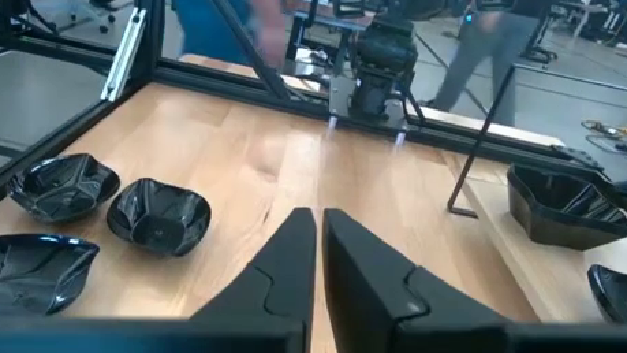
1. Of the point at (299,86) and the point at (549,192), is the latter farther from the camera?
no
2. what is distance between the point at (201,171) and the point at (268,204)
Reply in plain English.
About 0.087 m, straight-line.
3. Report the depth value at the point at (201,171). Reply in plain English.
The camera is 0.488 m from the point at (201,171).
